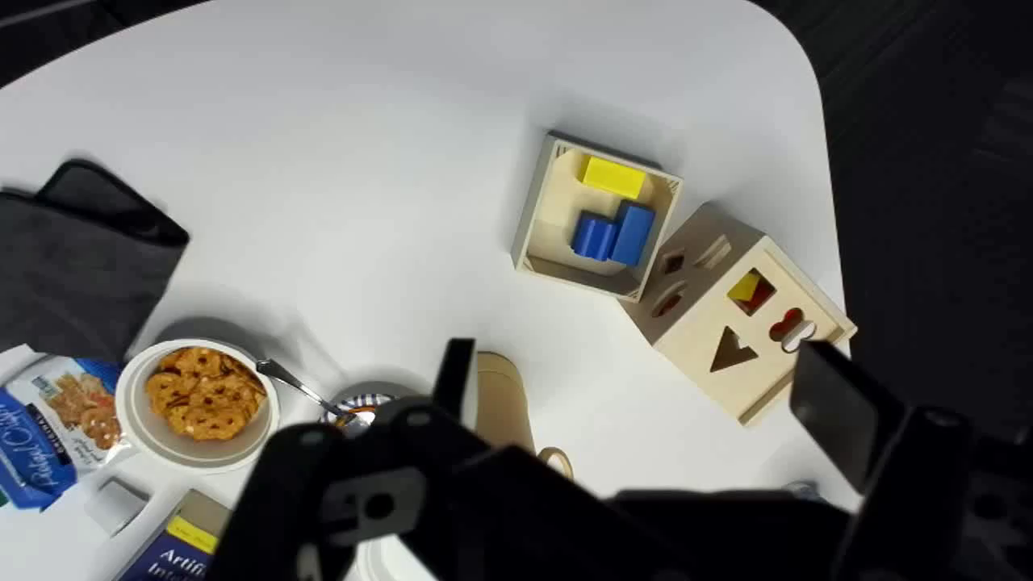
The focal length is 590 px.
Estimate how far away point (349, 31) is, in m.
0.550
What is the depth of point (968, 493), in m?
0.090
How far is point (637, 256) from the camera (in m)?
0.624
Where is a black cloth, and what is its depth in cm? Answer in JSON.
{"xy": [91, 244], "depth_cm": 56.1}
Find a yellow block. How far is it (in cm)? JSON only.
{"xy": [608, 176], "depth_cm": 58.7}
